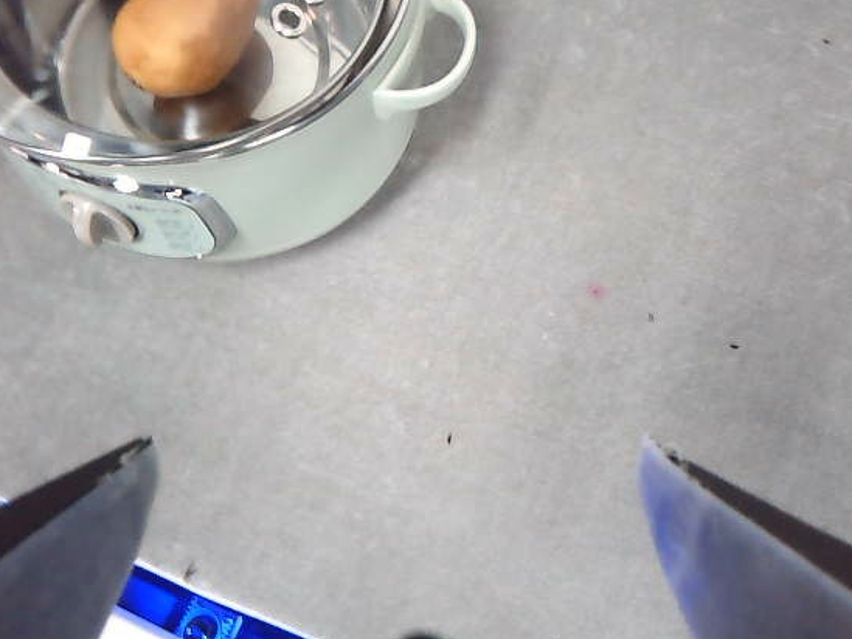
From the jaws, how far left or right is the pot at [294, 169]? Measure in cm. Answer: Left: 5.9 centimetres.
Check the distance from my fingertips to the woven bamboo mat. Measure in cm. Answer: No woven bamboo mat in this image.
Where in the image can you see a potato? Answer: [187, 28]
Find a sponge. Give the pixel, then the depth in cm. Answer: Not found.
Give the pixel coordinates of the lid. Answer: [353, 16]
